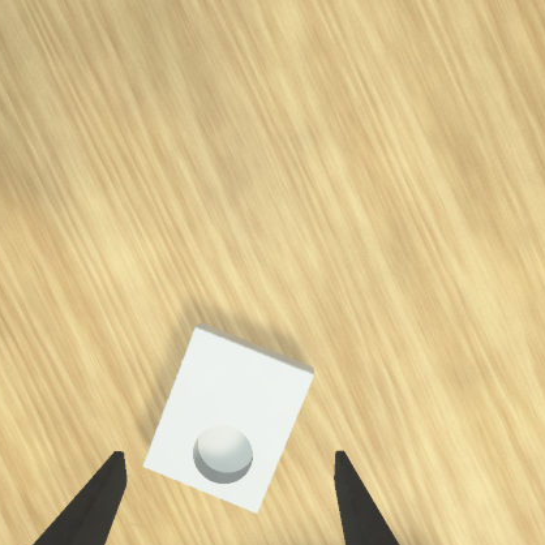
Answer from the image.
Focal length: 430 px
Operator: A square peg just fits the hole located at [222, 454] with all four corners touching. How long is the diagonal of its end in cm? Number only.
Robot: 2.5
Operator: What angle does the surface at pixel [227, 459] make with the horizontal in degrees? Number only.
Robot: 0
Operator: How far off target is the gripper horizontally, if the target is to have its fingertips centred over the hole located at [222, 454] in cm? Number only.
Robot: 2.4
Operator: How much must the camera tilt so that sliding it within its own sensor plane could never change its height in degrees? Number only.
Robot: 4
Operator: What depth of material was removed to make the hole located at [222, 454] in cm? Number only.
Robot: 0.9
